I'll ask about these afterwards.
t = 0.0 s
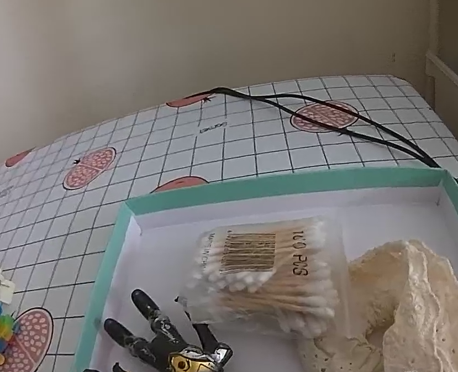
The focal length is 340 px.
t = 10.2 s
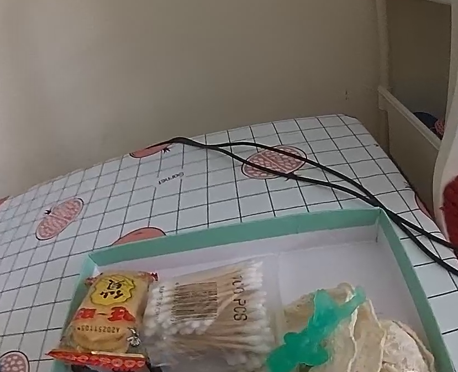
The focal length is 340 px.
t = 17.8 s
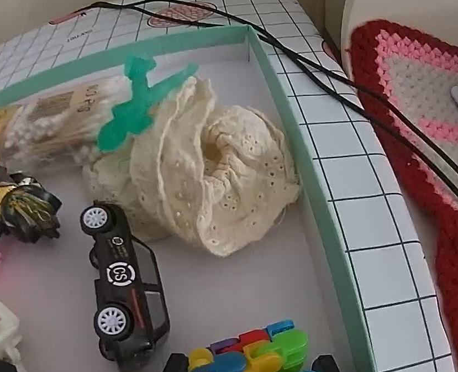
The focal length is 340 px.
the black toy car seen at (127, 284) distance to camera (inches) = 4.5
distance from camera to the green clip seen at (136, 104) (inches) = 5.8
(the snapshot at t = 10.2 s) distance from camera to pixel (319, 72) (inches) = 19.2
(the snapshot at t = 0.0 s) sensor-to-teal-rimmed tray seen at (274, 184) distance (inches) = 9.0
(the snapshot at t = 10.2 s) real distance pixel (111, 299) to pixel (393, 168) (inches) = 11.2
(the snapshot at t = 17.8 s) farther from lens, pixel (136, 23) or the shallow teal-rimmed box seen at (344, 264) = pixel (136, 23)
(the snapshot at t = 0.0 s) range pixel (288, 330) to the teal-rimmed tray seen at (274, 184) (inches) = 4.1
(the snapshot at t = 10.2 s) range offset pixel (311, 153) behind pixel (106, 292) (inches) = 6.8
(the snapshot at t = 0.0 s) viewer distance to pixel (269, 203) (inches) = 9.2
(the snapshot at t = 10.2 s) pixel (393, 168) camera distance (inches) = 12.5
